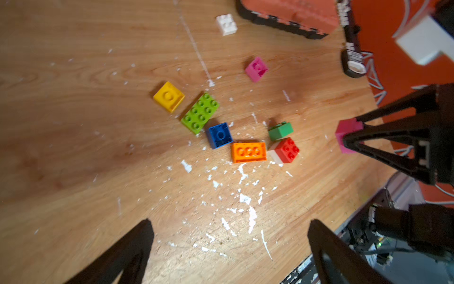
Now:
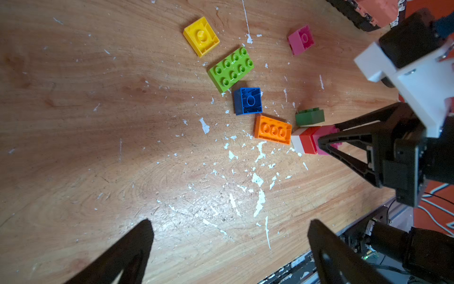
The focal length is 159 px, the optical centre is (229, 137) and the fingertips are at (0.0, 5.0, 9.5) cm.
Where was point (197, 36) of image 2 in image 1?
[165, 97]
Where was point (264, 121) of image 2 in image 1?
[239, 146]
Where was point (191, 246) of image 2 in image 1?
[196, 274]
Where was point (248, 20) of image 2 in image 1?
[207, 69]
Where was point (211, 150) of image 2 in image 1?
[196, 184]
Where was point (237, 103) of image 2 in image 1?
[210, 139]
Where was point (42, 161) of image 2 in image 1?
[60, 233]
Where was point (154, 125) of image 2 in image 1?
[144, 178]
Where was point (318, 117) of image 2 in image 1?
[286, 129]
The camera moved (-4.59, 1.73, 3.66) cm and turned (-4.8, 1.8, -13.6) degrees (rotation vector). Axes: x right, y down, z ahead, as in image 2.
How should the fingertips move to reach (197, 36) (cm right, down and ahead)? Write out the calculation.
Match in image 1: (165, 97)
Lens distortion: small, but non-square pixels can throw off triangulation
Estimated depth ≈ 18.8 cm
Right of the camera ≈ -3.8 cm
Down from the camera ≈ -11.1 cm
From the fingertips = (right, down, depth) - fingertips = (-3.8, -11.1, 18.8) - (0.0, 5.0, 9.5) = (-3.8, -16.1, 9.3) cm
Between the fingers? no
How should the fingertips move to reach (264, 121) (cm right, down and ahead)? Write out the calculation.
Match in image 1: (239, 146)
Lens distortion: small
Corrected for the turn = (239, 146) rotated by (4.8, -1.8, 13.6) degrees = (233, 134)
Disparity in x = 233 - 264 = -31 px
Pixels from centre = 233 - 229 = 4 px
Depth = (focal length * move right - pixels from centre * move ahead) / disparity = (159 * (-4.59) - 4 * 3.66) / (-31) = (-729.81 - 14.64) / (-31) = -744.45 / (-31) = 24.0 cm
Right of the camera = (x - centre x) * depth / focal length = (264 - 229) * 24.0 / 159 = 5.3 cm
Down from the camera = (y - centre y) * depth / focal length = (121 - 137) * 24.0 / 159 = -2.4 cm
From the fingertips = (right, down, depth) - fingertips = (5.3, -2.4, 24.0) - (0.0, 5.0, 9.5) = (5.3, -7.4, 14.5) cm
Between the fingers? no
